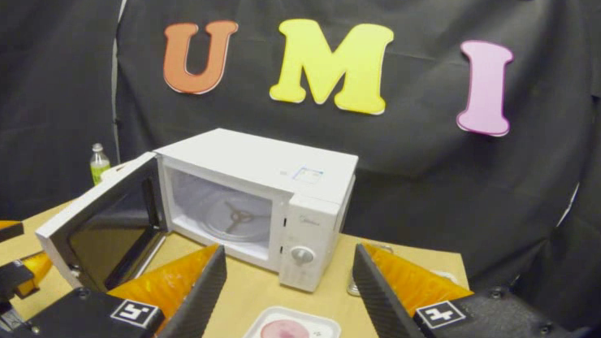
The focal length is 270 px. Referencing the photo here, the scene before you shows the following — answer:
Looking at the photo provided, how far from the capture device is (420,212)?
29.69 inches

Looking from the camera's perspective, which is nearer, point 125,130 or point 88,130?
point 88,130

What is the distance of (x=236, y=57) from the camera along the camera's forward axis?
0.761m

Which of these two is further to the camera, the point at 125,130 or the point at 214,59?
the point at 125,130

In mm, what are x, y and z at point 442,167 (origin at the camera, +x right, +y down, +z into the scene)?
(422, 4, 690)

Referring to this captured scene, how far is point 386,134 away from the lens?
0.717 m

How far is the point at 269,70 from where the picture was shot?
75.0cm

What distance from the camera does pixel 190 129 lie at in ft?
2.970

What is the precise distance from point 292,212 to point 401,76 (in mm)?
534

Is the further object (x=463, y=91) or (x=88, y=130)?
(x=88, y=130)

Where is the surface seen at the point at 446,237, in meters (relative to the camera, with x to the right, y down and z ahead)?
(0.492, 0.270, 0.748)

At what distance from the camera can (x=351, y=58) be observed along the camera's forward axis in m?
0.680

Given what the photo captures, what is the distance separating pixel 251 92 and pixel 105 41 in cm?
63.5

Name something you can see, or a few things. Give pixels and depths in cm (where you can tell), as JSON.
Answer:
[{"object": "door", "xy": [105, 238]}, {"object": "microwave", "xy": [264, 175], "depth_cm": 50.4}]

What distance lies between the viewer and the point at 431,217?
74.7cm

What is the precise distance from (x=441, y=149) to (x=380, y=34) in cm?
41.4

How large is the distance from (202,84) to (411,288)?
3.017 feet

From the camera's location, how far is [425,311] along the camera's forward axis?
2.85 inches
